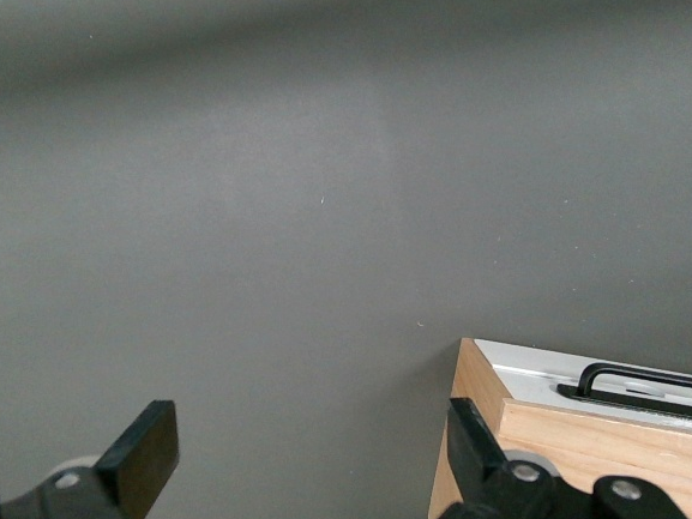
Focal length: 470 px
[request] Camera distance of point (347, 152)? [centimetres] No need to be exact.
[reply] It's roughly 59 centimetres from the lens.
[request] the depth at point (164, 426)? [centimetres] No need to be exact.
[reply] About 14 centimetres from the camera.
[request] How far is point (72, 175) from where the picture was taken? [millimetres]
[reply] Approximately 622 millimetres.
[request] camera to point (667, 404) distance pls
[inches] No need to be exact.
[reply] 17 inches from the camera.
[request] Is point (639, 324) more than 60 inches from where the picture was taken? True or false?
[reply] false
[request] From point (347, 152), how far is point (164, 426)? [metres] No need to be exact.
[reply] About 0.49 metres apart.
